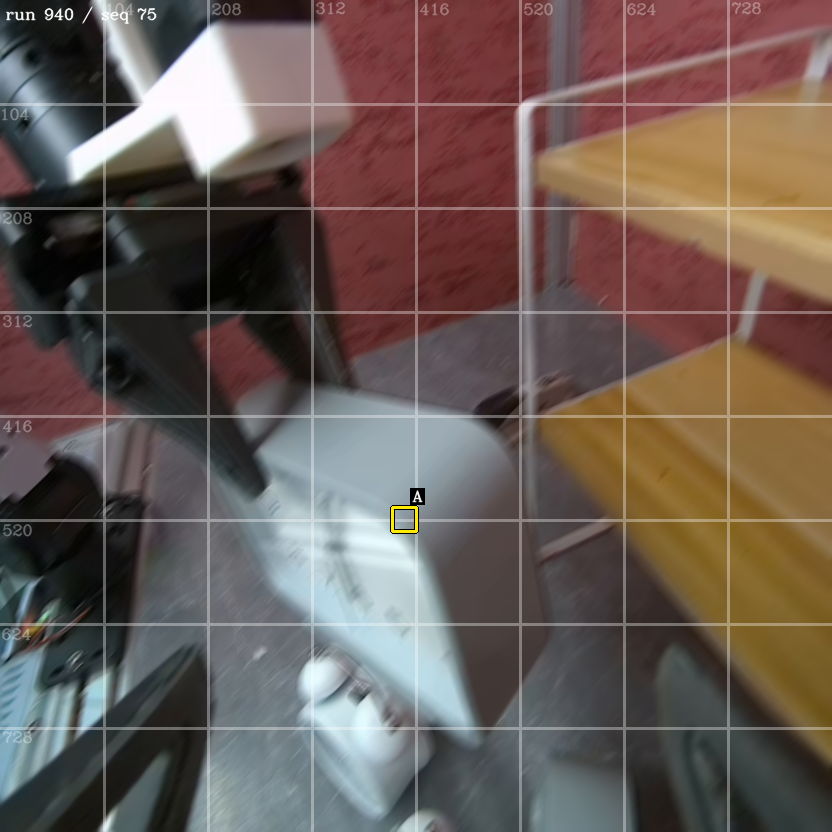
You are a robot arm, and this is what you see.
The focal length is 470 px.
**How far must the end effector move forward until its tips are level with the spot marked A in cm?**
2.8 centimetres

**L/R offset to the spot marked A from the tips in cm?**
left by 0.7 centimetres

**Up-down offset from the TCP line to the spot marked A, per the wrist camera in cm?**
up by 1.4 centimetres

